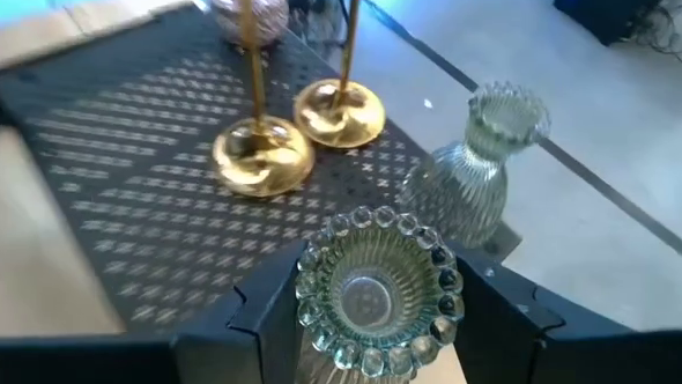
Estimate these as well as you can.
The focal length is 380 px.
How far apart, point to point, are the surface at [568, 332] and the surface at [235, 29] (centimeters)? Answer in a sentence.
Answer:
A string stretched from the surface at [568, 332] to the surface at [235, 29] would measure 29.1 centimeters.
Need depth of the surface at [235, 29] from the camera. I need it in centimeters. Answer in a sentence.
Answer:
The distance from the camera to the surface at [235, 29] is 28.2 centimeters.
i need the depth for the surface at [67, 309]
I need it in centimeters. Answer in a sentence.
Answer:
The surface at [67, 309] has a depth from the camera of 31.2 centimeters.
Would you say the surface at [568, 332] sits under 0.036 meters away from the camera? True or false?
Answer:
false
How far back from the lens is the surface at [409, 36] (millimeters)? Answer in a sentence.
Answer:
The estimated depth of the surface at [409, 36] from the camera is 1963 millimeters.
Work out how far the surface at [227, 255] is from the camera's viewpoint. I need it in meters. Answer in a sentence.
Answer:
The surface at [227, 255] has a depth from the camera of 0.212 meters.
